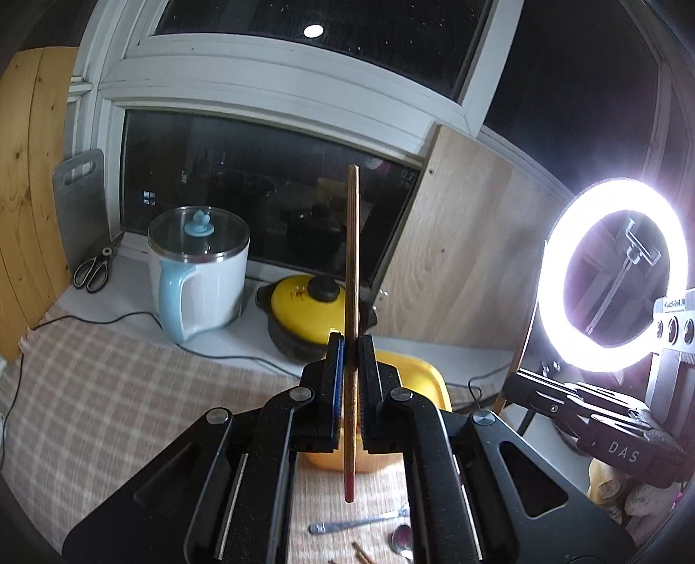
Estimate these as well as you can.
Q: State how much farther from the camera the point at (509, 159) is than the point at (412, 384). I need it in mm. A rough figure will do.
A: 158 mm.
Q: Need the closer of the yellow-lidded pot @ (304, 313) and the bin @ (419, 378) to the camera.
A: The bin.
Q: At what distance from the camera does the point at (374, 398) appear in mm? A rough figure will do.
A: 78 mm.
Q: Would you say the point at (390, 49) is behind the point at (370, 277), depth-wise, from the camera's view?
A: No.
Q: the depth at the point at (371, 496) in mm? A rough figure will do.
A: 251 mm.
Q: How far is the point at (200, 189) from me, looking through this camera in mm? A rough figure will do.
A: 455 mm.
